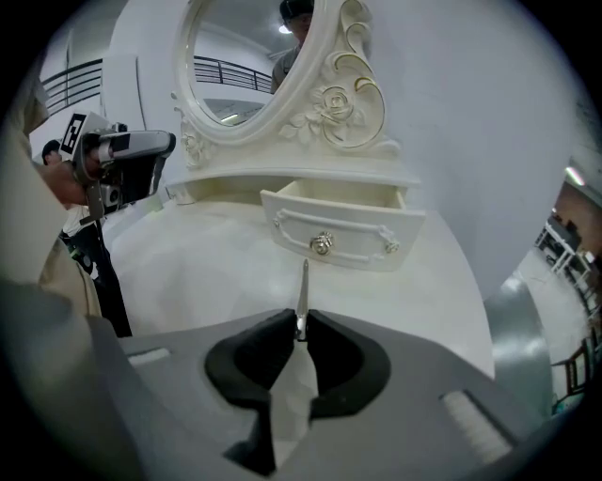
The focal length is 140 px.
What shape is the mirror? Rounded, like an oval
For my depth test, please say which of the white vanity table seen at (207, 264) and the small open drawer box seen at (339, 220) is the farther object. The white vanity table.
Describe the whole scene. A gripper holding a thin, pointed silvery item faces a white vanity with carved floral decoration, a mirror and a small drawer that is pulled open. On the left, someone's arm is next to another handheld device, and a person in a dark cap is reflected in the mirror. The room behind has pale walls, and some furniture is visible at the right edge.
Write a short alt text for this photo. A gripper holds a thin silvery object in front of a white dressing table with a partly open drawer.
